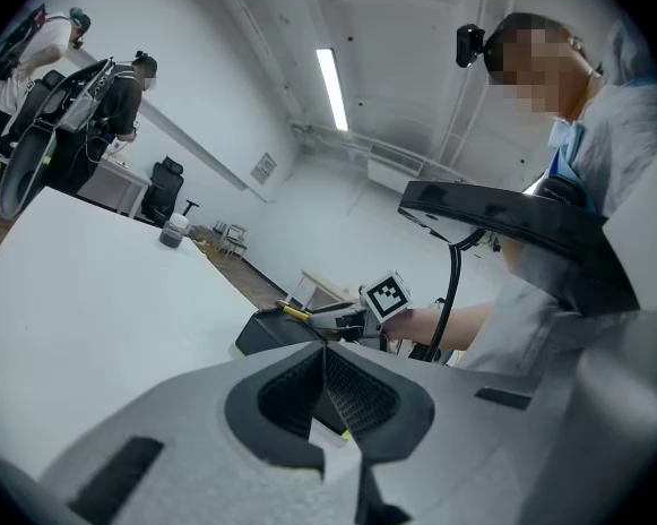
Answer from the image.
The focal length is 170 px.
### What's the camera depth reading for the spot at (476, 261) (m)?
2.59 meters

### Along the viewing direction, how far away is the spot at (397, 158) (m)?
2.33 meters

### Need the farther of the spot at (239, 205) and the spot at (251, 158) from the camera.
the spot at (239, 205)

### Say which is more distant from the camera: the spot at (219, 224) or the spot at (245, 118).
the spot at (219, 224)

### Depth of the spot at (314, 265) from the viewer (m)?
3.22 meters

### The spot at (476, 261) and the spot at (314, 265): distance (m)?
3.03 meters

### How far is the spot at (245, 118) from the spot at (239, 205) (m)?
1.65 meters

